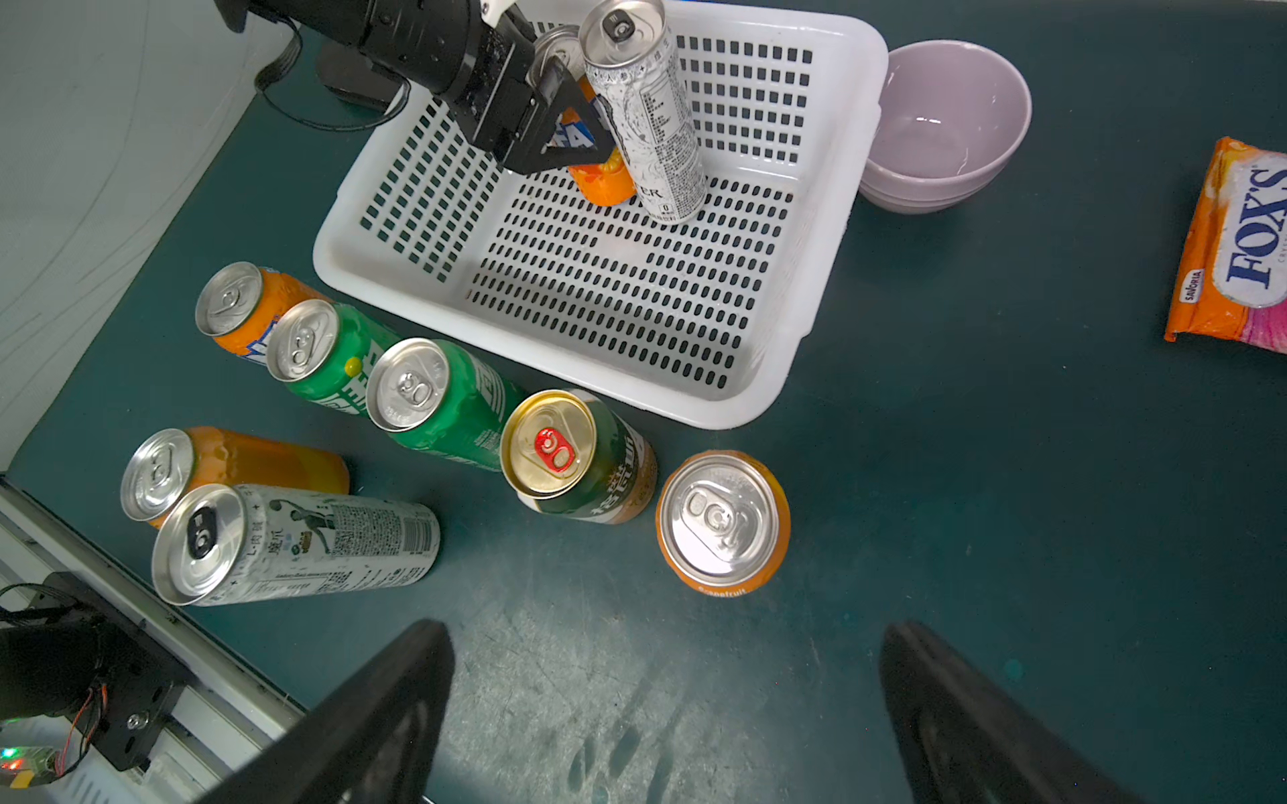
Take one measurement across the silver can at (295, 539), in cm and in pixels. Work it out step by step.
Actual span ~ 5.6 cm
Opposite edges: (295, 490), (295, 595)
Apparent span = 595 - 490 = 105 px
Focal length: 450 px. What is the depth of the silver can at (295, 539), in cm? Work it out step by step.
Distance from the camera = focal length * actual span / apparent span = 450 * 5.6 / 105 = 24.0 cm
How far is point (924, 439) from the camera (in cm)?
31.1
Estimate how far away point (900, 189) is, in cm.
30.8
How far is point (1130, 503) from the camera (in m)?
0.28
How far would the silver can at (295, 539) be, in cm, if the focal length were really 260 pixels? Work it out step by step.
Distance from the camera = focal length * actual span / apparent span = 260 * 5.6 / 105 = 13.9 cm
